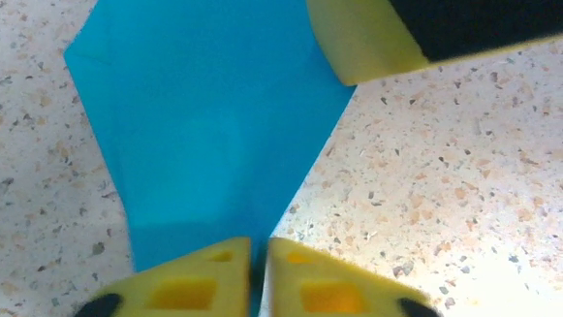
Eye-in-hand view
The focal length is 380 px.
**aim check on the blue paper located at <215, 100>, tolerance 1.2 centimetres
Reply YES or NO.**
NO

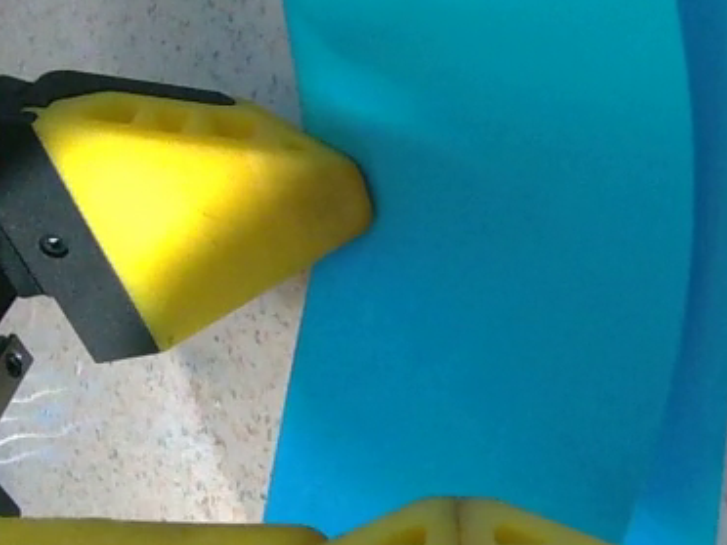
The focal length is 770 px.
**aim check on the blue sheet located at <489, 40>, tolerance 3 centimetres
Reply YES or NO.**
NO

